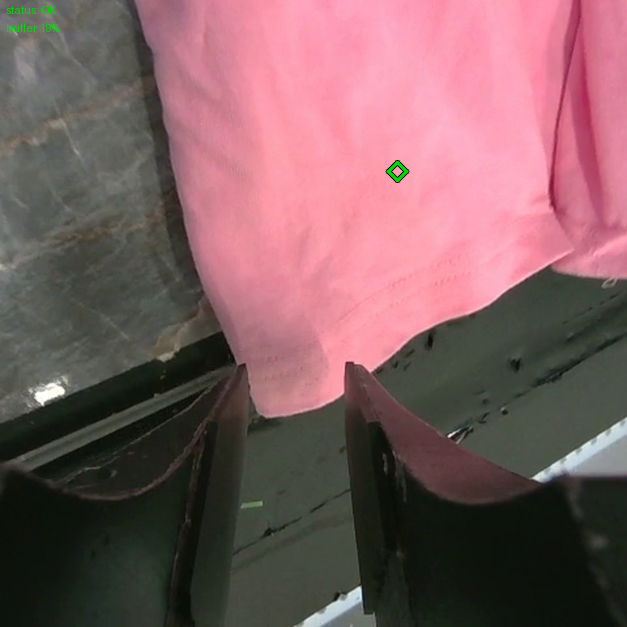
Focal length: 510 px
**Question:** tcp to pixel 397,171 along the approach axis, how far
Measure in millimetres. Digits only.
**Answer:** 58

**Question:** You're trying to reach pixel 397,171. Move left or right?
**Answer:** right

